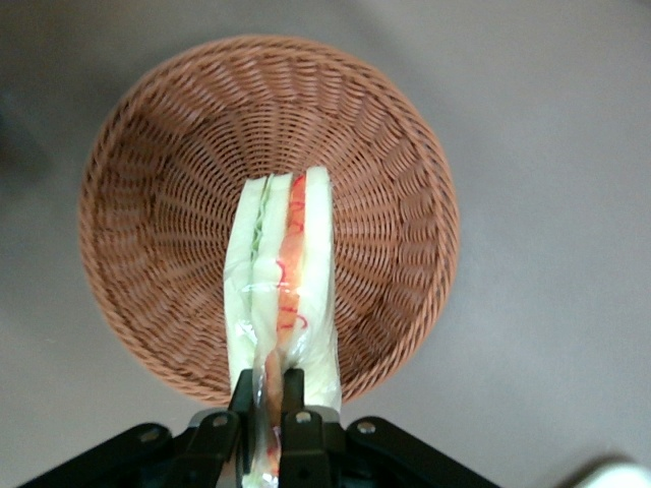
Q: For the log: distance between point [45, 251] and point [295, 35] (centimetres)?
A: ~30.1cm
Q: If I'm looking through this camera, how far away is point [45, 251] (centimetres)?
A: ~36.6cm
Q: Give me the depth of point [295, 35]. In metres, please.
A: ~0.328m
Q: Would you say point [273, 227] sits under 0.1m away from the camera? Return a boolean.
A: false
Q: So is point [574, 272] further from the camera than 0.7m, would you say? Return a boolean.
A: false
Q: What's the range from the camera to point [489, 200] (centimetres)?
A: ~34.3cm
